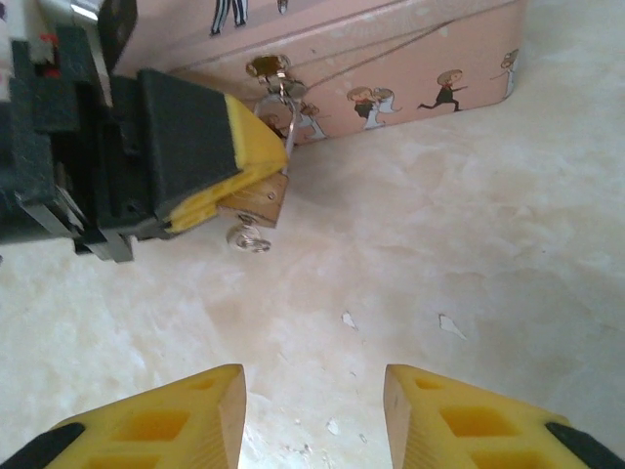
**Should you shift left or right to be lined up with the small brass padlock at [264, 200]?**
left

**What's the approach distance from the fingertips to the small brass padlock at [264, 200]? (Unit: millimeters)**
101

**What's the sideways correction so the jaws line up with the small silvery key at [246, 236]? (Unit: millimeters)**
32 to the left

